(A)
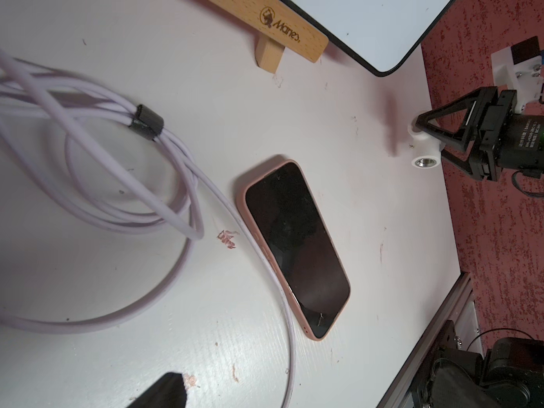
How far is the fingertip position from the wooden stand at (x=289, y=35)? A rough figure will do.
0.21 m
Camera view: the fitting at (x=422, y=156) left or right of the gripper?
right
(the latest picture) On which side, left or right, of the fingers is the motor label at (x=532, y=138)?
right
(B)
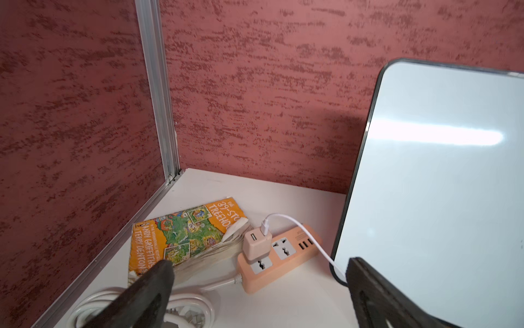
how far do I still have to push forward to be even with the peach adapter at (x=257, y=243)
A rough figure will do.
0.13 m
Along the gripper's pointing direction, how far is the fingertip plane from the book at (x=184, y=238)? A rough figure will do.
0.17 m
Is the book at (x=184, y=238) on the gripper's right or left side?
left
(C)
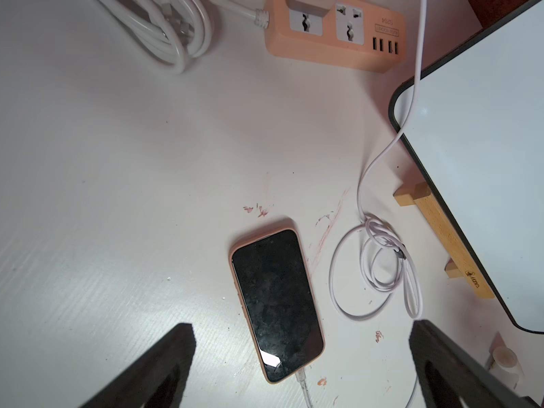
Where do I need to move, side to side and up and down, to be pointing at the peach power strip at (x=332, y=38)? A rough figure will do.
0.03 m right; 0.12 m up
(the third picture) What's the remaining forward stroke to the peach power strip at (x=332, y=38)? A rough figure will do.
0.21 m
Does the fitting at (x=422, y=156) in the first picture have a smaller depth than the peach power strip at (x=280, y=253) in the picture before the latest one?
no
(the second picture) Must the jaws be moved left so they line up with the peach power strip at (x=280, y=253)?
no
